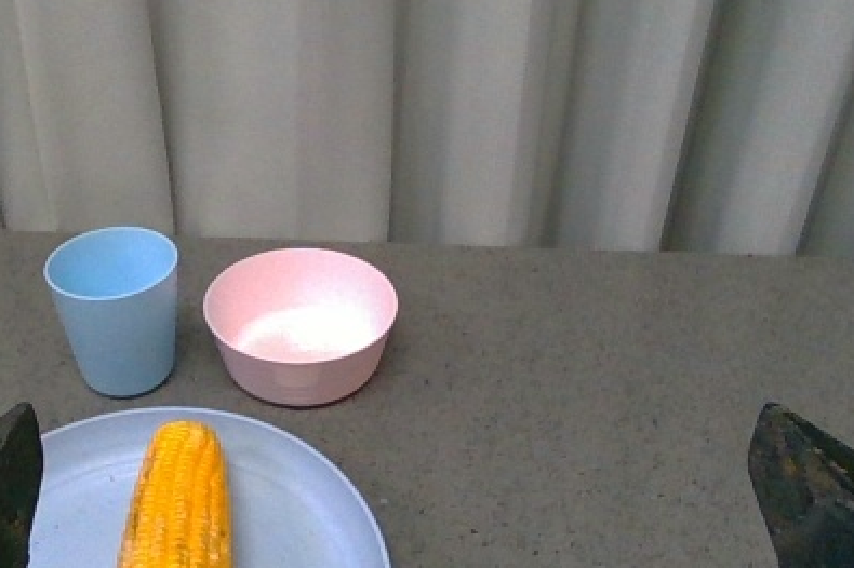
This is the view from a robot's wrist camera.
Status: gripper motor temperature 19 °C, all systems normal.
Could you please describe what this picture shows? A blue cup, a pink bowl and a pale blue plate holding an ear of corn sit on a speckled grey-brown surface in front of a light curtain, with dark gripper tips at the left and right edges.
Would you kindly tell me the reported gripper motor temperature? 19 °C.
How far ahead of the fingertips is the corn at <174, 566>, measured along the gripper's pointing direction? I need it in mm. Approx. 166 mm
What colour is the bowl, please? Light pink.
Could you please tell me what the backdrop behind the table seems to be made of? It seems to be made of fabric.
